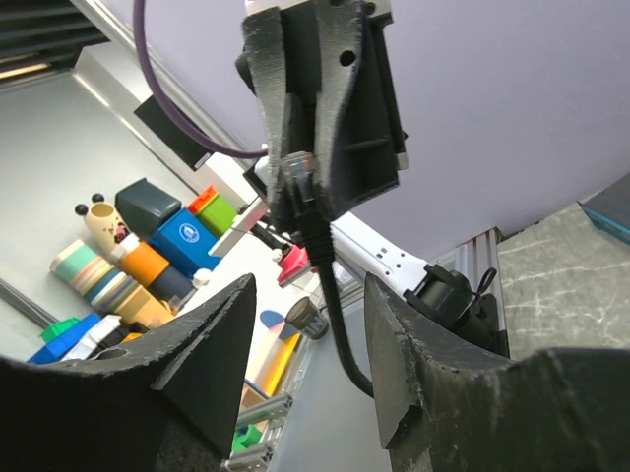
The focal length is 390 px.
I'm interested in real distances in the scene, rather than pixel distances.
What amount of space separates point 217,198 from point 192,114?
228.3cm

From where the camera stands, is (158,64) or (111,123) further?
(111,123)

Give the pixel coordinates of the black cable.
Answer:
(330, 295)

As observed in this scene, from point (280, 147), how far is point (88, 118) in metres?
3.148

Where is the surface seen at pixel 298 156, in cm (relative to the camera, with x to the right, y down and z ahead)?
(-0.9, -3.0, 15.1)

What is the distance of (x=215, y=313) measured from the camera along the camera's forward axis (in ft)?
0.332

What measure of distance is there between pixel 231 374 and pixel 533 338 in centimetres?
52.5

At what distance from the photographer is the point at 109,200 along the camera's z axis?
254.2cm

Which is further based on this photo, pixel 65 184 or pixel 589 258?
pixel 65 184

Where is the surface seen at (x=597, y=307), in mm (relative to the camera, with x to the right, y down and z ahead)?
(347, 93, 484)

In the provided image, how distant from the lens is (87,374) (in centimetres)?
4.6

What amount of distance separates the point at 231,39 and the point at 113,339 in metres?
1.797

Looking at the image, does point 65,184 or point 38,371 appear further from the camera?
point 65,184

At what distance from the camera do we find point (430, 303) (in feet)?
1.680

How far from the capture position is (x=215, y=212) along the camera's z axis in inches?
115.11

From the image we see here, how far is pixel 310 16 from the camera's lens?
19.3 centimetres

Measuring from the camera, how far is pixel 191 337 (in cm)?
8.5

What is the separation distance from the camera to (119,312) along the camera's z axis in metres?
2.139
